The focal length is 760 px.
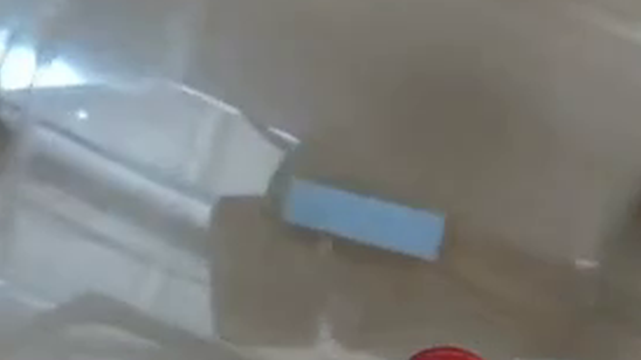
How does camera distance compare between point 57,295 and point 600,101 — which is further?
point 57,295

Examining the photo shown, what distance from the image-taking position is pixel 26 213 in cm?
17.0

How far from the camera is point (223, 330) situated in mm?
164

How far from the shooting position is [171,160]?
6.44 inches

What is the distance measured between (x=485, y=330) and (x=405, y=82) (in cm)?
5.3

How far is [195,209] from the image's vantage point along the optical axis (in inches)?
6.43

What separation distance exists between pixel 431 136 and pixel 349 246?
28 millimetres

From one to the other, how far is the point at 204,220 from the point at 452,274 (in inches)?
2.10

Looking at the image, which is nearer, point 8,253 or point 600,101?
point 600,101

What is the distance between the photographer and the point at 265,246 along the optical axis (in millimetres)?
161

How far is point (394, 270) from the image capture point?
15.7 centimetres

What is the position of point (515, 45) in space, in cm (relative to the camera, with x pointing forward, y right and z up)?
(15.1, 3.9, 2.6)

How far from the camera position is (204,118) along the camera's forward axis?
0.16 m

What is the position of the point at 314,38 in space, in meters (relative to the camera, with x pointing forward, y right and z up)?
(0.157, -0.001, 0.028)

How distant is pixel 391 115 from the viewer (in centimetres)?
15.5

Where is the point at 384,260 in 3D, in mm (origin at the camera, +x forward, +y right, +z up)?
(157, 14, -17)

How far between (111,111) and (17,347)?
57 mm

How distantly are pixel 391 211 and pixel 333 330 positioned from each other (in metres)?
0.03

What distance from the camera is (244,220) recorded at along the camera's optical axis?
16.2cm
